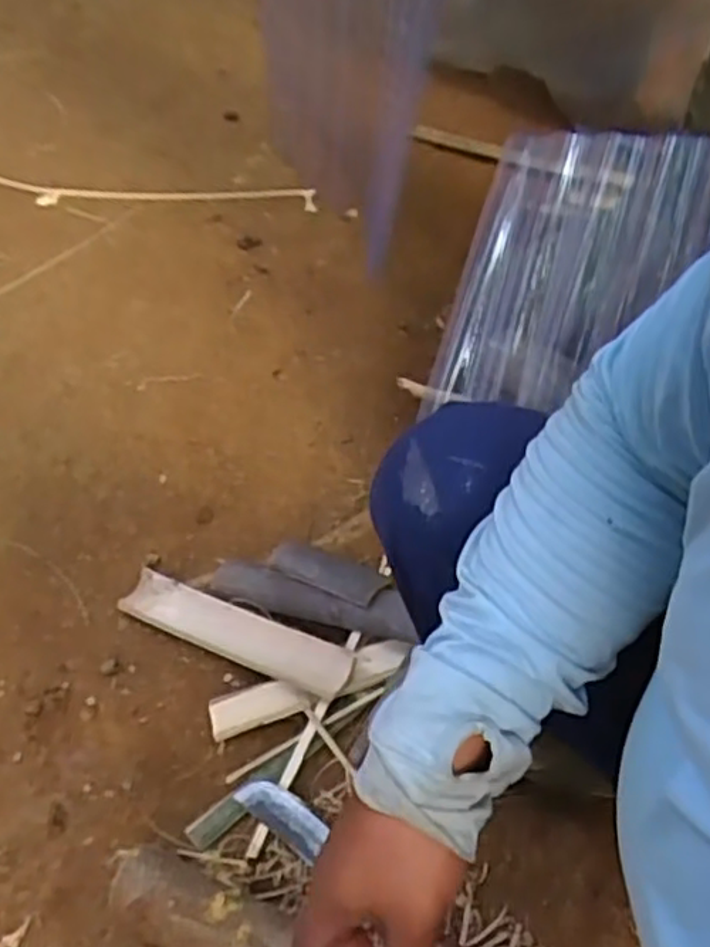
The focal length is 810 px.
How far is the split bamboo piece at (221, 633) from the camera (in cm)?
101.5
